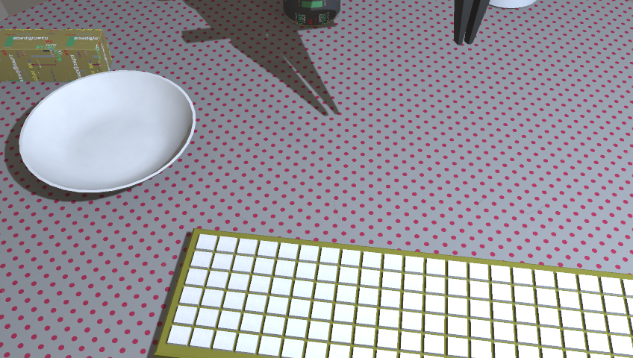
1. What is the distance between the camera and the spot at 466,273? Spell it out.
Sixty centimetres
2. What is the distance between the camera and the bowl located at 107,131? Spell it out.
Seventy-three centimetres
3. What is the distance between the camera and the spot at 145,339? Spell it out.
Fifty-seven centimetres
4. What is the distance between the camera and the keyboard located at 385,304? Spell it out.
Fifty-eight centimetres
5. What is the distance between the camera and the spot at 580,294? Spell it out.
Fifty-nine centimetres
6. What is the distance between the camera and the spot at 275,330? Spell it out.
Fifty-six centimetres
7. So how far away from us is the spot at 463,153 in this picture? Spell it out.
Seventy-two centimetres
